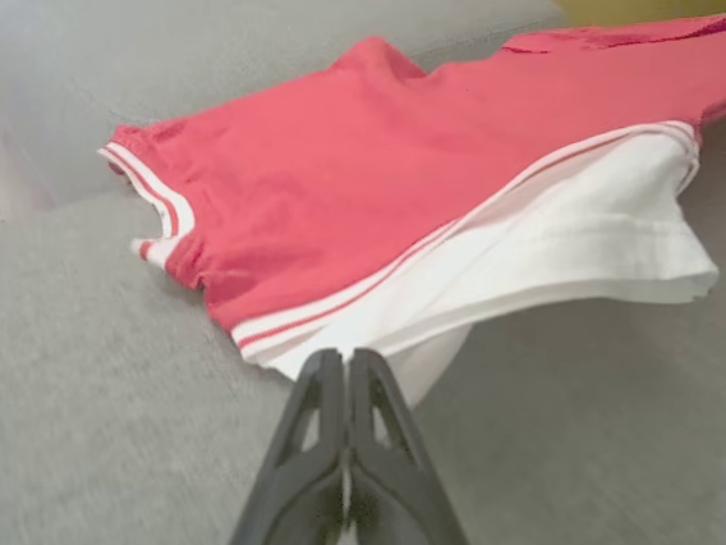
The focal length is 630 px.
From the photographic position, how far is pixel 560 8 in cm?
74.1

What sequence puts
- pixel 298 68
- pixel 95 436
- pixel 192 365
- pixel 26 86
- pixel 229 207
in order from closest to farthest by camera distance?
pixel 95 436 → pixel 192 365 → pixel 229 207 → pixel 298 68 → pixel 26 86

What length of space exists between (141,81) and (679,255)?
510 millimetres

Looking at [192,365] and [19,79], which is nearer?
[192,365]

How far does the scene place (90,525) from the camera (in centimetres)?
15.5

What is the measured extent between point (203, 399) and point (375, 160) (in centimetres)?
13.7

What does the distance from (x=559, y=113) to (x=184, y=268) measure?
0.17 meters

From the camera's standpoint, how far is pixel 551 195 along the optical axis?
17.6 centimetres

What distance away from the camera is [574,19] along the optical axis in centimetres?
78.8

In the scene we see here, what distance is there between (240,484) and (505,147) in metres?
0.17

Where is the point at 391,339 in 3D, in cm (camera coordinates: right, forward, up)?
(0.6, 14.0, -1.5)

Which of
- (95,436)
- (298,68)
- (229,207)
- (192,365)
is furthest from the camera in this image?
(298,68)

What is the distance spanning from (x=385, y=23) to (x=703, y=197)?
0.44m

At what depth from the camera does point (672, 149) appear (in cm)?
18.5

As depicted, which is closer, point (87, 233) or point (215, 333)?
point (215, 333)

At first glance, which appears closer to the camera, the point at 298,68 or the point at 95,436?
the point at 95,436

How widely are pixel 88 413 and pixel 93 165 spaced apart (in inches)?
17.03

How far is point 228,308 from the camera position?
21.4cm

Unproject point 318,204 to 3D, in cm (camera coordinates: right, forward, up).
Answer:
(-1.8, 25.9, 2.8)

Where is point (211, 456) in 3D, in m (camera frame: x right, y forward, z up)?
(-0.043, 0.171, -0.052)

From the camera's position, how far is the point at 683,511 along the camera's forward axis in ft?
0.50

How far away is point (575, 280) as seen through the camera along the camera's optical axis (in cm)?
14.8

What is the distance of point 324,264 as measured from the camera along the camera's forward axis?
0.23 m
